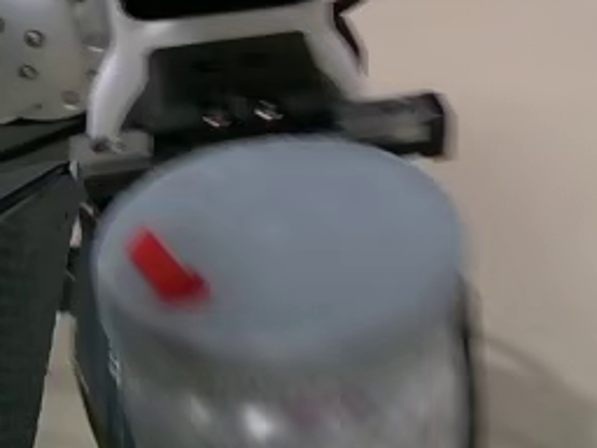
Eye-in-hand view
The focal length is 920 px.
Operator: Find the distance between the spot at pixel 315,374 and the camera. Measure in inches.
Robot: 4.3 in or so.
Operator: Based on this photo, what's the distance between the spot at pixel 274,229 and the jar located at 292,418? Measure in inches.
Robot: ~1.0 in
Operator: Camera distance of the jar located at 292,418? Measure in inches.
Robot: Around 4.4 in.
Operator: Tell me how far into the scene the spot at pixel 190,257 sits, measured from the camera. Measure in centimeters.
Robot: About 12.1 cm.
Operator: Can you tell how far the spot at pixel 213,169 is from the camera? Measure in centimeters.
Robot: It's about 13.8 cm away.
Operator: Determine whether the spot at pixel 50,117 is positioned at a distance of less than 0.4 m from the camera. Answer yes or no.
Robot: yes
